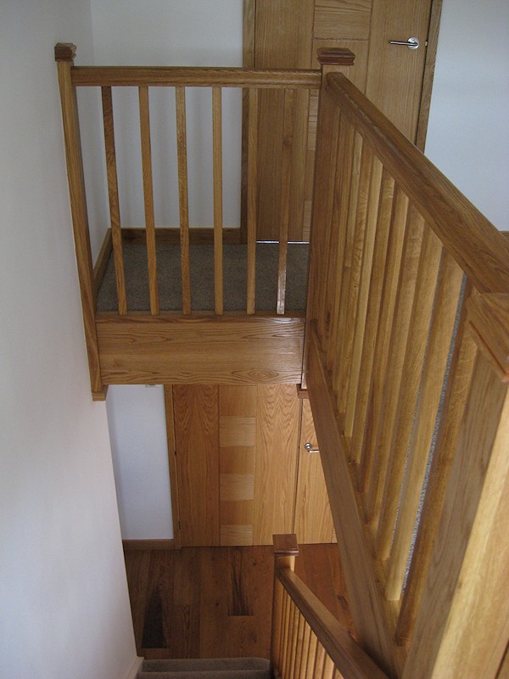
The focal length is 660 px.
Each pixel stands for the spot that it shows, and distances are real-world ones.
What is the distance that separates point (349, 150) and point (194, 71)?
2.36ft

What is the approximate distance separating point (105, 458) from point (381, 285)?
1.83 meters

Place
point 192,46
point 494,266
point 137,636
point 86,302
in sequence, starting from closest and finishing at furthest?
1. point 494,266
2. point 86,302
3. point 192,46
4. point 137,636

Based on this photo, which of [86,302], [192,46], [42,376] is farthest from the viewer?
[192,46]

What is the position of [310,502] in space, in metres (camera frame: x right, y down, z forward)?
(0.38, 1.11, 4.47)

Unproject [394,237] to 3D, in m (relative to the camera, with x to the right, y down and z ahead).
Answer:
(0.28, -0.20, 1.31)

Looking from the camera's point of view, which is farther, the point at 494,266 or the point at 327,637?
the point at 327,637

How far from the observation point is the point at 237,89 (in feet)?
10.5

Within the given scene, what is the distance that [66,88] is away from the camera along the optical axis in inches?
87.1

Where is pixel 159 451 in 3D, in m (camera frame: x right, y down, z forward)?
(-0.61, 0.72, 4.21)

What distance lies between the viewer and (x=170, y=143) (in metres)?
3.34

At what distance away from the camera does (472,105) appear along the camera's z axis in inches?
132

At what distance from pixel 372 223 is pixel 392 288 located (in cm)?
27

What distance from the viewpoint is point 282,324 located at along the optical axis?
2.65 meters

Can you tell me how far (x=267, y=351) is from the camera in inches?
106

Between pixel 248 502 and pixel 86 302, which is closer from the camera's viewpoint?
pixel 86 302

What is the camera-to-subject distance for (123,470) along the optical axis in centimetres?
425

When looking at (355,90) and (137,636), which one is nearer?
(355,90)

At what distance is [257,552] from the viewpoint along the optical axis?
15.0 feet

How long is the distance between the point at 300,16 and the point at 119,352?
1853 mm

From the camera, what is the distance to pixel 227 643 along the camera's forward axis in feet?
12.9

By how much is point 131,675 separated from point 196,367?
1751mm

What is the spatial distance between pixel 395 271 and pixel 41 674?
5.15ft
